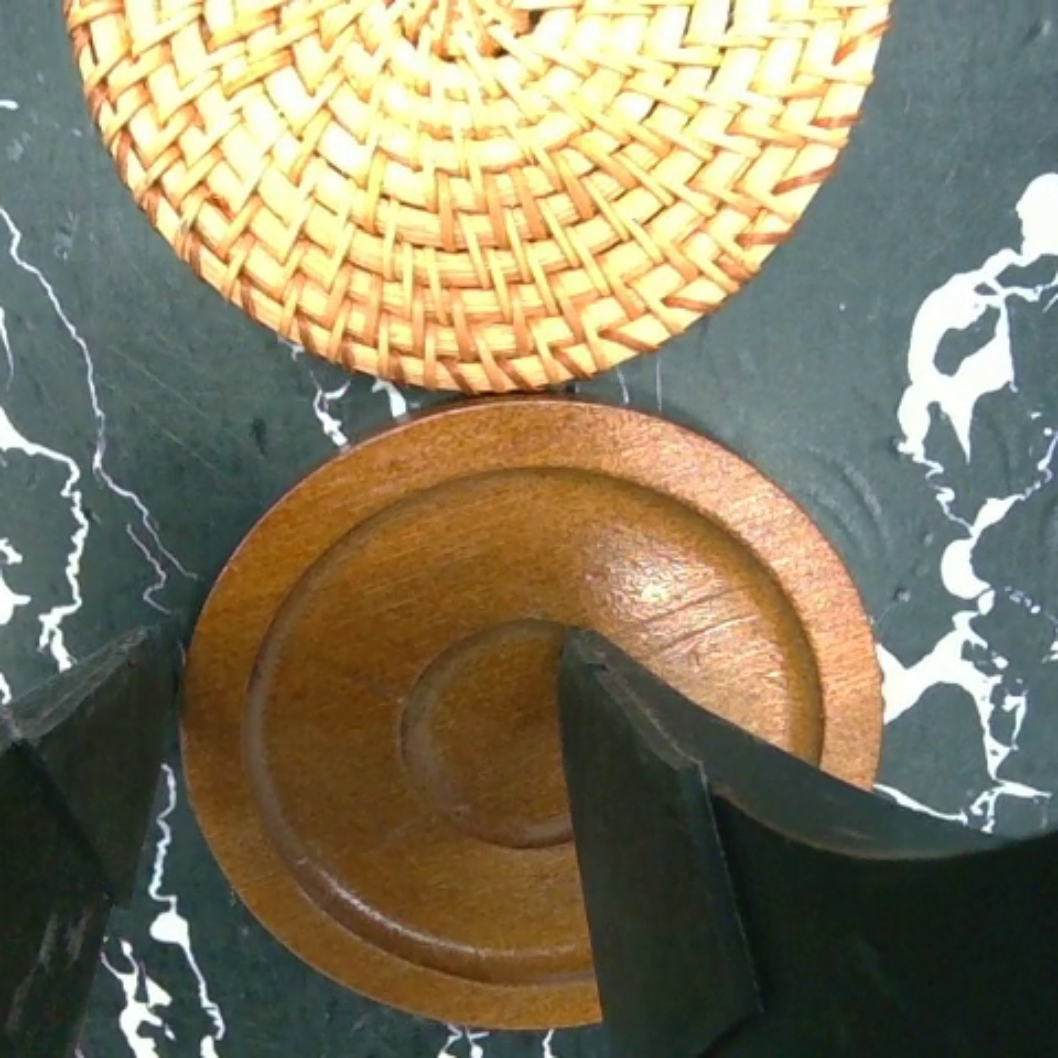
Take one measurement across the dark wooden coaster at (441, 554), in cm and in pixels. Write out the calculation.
Physical size ~ 10.8 cm
Edge pixels: (259, 917), (761, 476)
Size in the image = sqrt((761 - 259)**2 + (917 - 476)**2) = 668 px
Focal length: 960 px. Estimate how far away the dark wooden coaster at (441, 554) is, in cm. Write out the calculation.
Distance from the camera = focal length * physical size / size in the image = 960 * 10.8 / 668 = 15.5 cm
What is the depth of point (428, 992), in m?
0.166
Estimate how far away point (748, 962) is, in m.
0.070
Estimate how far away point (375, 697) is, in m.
0.152
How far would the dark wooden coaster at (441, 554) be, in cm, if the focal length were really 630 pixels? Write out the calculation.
Distance from the camera = focal length * physical size / size in the image = 630 * 10.8 / 668 = 10.2 cm
